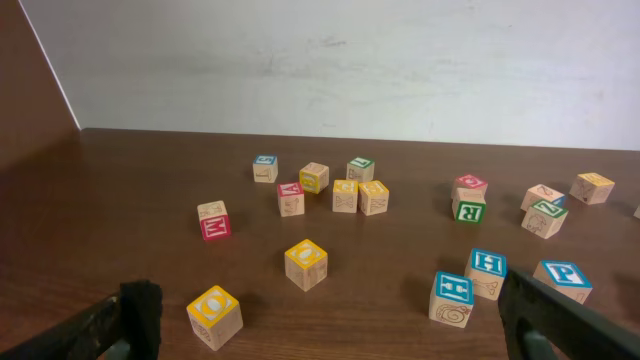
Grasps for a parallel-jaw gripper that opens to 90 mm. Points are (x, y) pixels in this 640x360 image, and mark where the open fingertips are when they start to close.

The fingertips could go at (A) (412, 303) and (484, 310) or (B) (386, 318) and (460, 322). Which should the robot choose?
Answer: A

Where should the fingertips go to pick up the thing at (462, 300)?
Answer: [[418, 296], [480, 314]]

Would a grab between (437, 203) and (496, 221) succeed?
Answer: Yes

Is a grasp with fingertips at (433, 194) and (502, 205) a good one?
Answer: Yes

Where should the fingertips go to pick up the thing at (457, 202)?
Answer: [[432, 191], [500, 216]]

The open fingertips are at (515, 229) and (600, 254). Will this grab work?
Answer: No

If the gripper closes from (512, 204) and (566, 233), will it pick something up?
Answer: Yes

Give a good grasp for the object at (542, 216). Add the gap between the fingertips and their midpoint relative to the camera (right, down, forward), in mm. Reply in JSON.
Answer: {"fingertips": [[514, 204], [568, 228]], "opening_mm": 63, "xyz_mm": [275, 44, 402]}

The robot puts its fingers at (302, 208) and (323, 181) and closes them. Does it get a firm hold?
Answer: No

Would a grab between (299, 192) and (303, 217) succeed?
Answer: Yes

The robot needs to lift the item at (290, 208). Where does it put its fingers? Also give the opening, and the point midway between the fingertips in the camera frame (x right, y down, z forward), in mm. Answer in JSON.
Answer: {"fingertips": [[271, 207], [310, 202]], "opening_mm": 52, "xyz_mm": [-38, 32, 422]}

